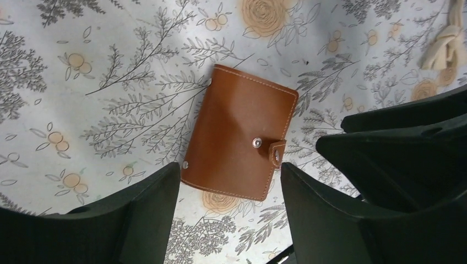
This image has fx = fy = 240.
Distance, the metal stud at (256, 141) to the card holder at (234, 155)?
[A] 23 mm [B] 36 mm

A

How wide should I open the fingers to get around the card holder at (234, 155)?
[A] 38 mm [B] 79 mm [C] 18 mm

B

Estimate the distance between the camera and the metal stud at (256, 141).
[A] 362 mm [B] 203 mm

B

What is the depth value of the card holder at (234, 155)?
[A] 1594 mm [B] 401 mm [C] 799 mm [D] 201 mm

D

